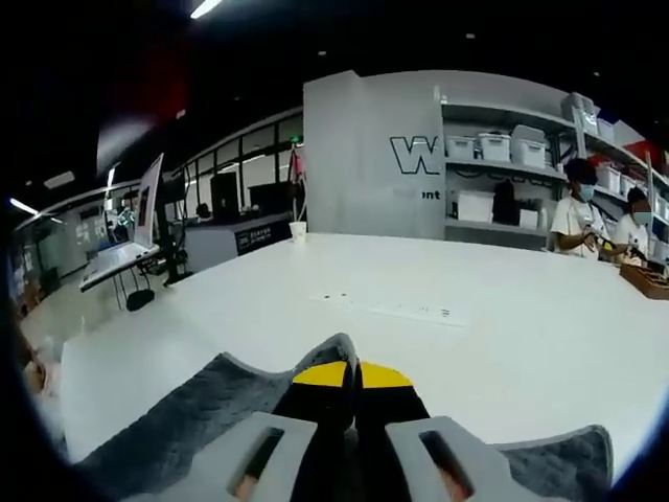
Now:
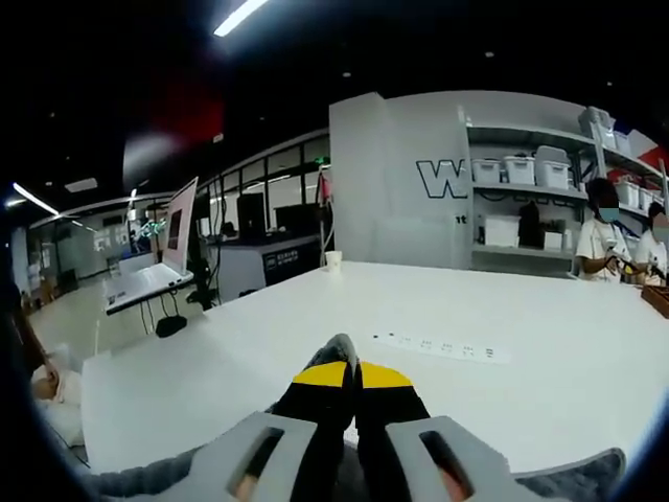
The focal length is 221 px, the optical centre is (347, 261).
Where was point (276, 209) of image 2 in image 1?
[250, 188]
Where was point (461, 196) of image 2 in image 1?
[434, 172]
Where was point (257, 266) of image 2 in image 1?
[230, 244]
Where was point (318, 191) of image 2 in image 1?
[290, 168]
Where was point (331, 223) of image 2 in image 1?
[304, 199]
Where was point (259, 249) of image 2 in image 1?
[232, 228]
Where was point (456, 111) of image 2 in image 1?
[432, 90]
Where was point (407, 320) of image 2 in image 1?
[363, 282]
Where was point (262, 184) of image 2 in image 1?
[237, 165]
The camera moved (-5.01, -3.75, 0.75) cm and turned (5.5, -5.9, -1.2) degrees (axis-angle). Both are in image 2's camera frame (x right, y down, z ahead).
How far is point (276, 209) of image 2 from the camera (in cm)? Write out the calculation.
In image 1: (250, 188)
Lens distortion: too large to triangulate
Depth ≈ 361.5 cm
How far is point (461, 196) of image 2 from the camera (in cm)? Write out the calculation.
In image 1: (434, 172)
Lens distortion: too large to triangulate
Depth ≈ 216.6 cm
